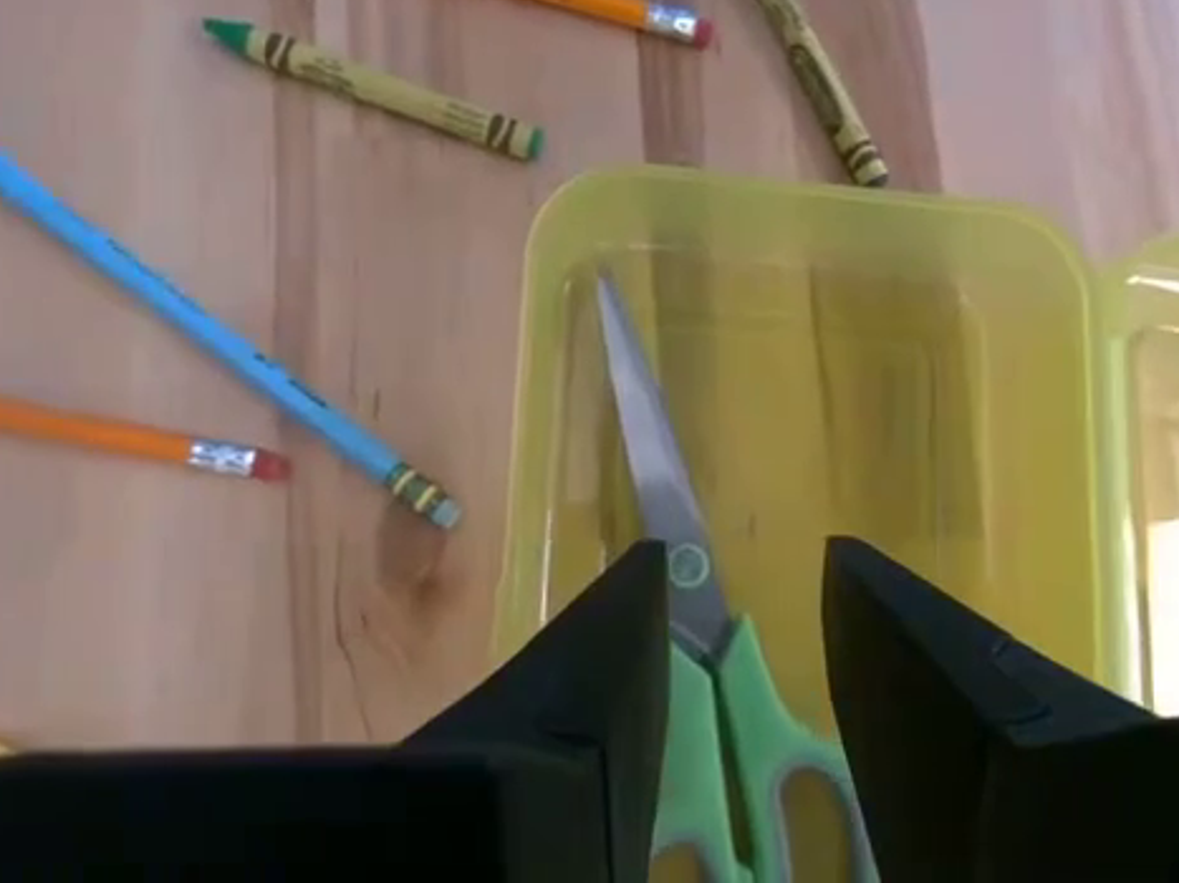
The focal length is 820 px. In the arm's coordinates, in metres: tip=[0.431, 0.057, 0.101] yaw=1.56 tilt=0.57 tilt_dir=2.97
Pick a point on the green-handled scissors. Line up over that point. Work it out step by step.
Green-handled scissors: at (725, 695)
Where the gripper would land: (660, 587)
Error right in the picture ~ 0.016 m
Error up in the picture ~ -0.026 m
Picture right, in the arm's axes = (cos(yaw), sin(yaw)) = (cos(1.56), sin(1.56)) = (0.011, 1.000)
Picture up, in the arm's axes = (-sin(yaw), cos(yaw)) = (-1.000, 0.011)
Move = error right * picture right + error up * picture up = 0.016 * (0.011, 1.000) + (-0.026) * (-1.000, 0.011) = (0.026, 0.016) m
Goal = tip + move = (0.431, 0.057) + (0.026, 0.016) = (0.457, 0.073) m
Distance to move = sqrt(0.026**2 + 0.016**2) = 0.031 m
Lined up to begin with (within 0.02 m)? 0.031 >= 0.02, so no
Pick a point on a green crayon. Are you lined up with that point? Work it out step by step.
Green crayon: at (271, 49)
Where the gripper would land: (660, 587)
Error right in the picture ~ -0.108 m
Error up in the picture ~ 0.140 m
Picture right, in the arm's axes = (cos(yaw), sin(yaw)) = (cos(1.56), sin(1.56)) = (0.011, 1.000)
Picture up, in the arm's axes = (-sin(yaw), cos(yaw)) = (-1.000, 0.011)
Move = error right * picture right + error up * picture up = -0.108 * (0.011, 1.000) + 0.140 * (-1.000, 0.011) = (-0.141, -0.106) m
Goal = tip + move = (0.431, 0.057) + (-0.141, -0.106) = (0.290, -0.049) m
Distance to move = sqrt((-0.141)**2 + (-0.106)**2) = 0.176 m
Lined up (within 0.02 m)? 0.176 >= 0.02, so no
